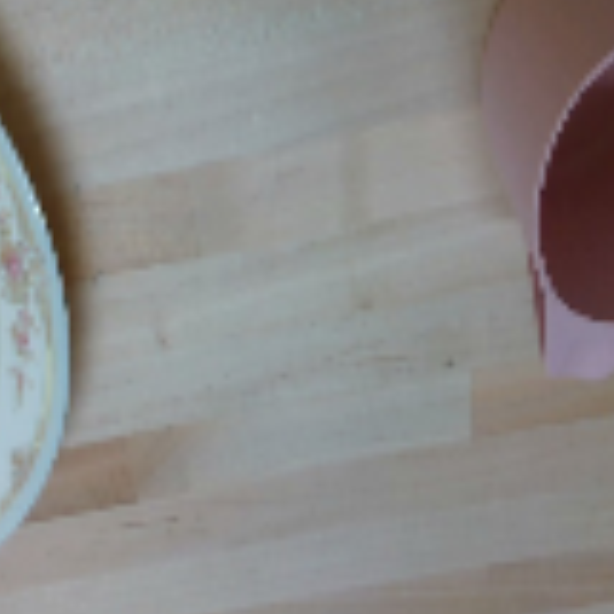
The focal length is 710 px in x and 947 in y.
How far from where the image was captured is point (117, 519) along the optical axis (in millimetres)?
422

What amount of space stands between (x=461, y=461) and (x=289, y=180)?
0.527 feet

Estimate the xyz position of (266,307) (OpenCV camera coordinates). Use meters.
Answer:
(-0.021, 0.000, 0.369)

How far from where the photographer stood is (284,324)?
37.3cm

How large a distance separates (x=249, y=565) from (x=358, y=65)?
0.237 meters

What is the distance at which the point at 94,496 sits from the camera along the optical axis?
41.5cm

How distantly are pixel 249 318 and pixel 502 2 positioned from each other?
0.550ft

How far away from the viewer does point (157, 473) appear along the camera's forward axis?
0.409m

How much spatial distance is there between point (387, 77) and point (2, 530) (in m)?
0.274

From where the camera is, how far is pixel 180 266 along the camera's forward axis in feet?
1.183

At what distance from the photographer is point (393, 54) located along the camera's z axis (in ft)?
1.052

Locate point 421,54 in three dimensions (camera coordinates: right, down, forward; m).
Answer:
(0.052, -0.086, 0.320)

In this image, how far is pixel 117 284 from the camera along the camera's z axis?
364mm

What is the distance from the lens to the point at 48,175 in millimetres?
344

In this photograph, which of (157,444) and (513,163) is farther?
(157,444)

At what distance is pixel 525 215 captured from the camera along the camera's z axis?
25.5 cm

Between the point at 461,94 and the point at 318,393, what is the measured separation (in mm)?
142

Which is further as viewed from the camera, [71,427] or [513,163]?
[71,427]

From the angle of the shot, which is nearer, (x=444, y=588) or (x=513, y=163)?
(x=513, y=163)

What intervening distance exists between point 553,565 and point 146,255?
27.9cm

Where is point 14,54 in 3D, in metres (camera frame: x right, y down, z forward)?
(-0.131, -0.085, 0.322)
